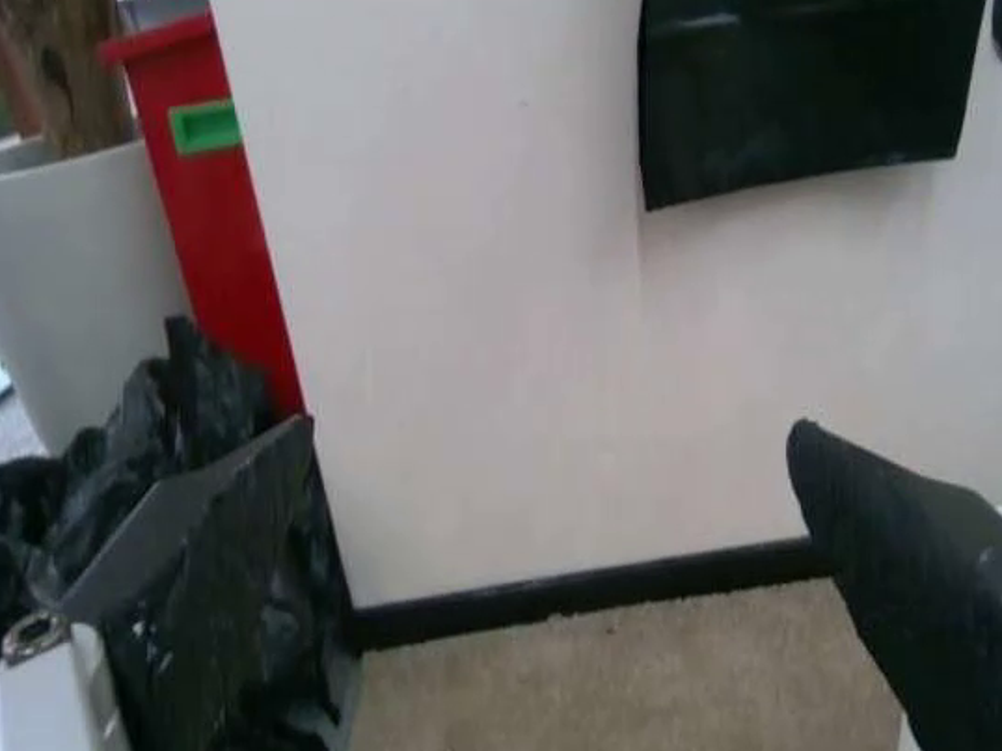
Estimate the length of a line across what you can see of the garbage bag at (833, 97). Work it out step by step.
Physical span: about 30.8 cm
Edge pixels: (639, 97), (965, 97)
Apparent span = 965 - 639 = 326 px
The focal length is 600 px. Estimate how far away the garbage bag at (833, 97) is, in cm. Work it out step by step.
Distance = focal length * physical span / apparent span = 600 * 30.8 / 326 = 56.7 cm
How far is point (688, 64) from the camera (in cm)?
53.1
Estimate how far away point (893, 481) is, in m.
0.097
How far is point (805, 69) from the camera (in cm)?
53.8
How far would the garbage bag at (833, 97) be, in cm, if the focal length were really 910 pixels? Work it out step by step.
Distance = focal length * physical span / apparent span = 910 * 30.8 / 326 = 86.0 cm
